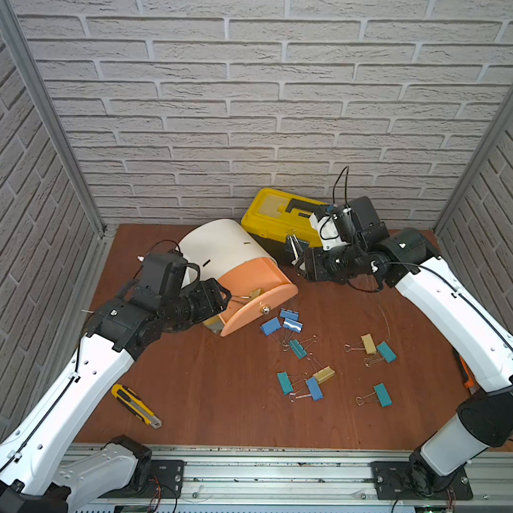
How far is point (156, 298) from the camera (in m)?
0.527
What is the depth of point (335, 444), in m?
0.809
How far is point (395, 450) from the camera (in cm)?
80.8
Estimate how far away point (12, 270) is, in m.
0.815
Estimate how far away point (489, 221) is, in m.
1.009
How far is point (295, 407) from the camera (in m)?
0.859
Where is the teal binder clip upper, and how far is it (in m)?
(297, 348), 0.940 m
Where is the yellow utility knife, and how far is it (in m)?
(133, 402), 0.845 m
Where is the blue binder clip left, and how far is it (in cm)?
(273, 324), 98.4 cm
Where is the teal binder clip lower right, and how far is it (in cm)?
(379, 394), 87.1 cm
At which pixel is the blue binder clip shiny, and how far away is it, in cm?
(294, 325), 97.5 cm
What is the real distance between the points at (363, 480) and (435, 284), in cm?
53.1
